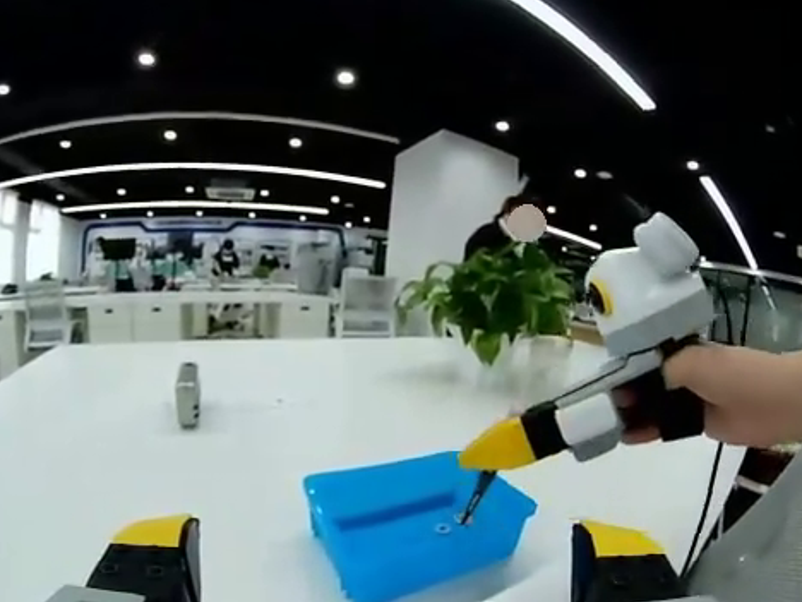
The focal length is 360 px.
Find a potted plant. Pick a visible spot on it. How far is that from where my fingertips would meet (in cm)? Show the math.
Where the fingertips would meet: pixel (399, 519), depth ≈ 11.6 cm
Potted plant: pixel (497, 297), depth ≈ 68.6 cm
Ahead = object depth - fingertip depth = 68.6 - 11.6 = 57.0 cm
Right of the fingertips ≈ 21.1 cm
Down from the fingertips ≈ -16.3 cm
Distance = sqrt(ahead^2 + right^2 + down^2) = sqrt(57.0^2 + 21.1^2 + (-16.3)^2) = 62.9 cm
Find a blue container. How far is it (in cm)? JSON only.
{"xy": [383, 520], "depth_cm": 31.2}
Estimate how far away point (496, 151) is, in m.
3.26
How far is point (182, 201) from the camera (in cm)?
441.9
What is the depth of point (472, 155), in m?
3.18
